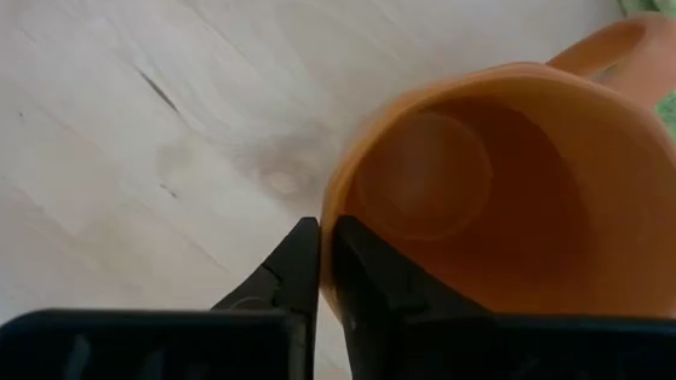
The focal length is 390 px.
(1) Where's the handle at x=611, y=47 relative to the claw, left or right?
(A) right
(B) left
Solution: A
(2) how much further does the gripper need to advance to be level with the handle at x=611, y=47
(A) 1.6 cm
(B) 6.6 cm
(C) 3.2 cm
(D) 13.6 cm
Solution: C
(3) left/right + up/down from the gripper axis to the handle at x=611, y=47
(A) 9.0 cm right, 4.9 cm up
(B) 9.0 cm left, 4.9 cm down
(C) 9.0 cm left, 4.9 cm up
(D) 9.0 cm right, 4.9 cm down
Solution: A
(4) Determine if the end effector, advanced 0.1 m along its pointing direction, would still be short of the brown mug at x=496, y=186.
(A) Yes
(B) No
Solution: B
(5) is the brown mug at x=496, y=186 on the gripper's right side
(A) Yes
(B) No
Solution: A
